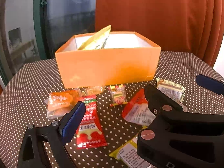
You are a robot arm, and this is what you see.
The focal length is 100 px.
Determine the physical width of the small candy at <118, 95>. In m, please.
~0.033 m
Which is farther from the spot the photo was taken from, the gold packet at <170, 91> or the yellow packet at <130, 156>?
the gold packet
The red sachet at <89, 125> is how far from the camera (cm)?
~15.8 cm
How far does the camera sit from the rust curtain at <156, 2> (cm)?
~38.2 cm
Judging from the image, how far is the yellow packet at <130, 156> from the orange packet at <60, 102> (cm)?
~15.9 cm
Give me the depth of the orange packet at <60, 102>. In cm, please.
~16.3 cm
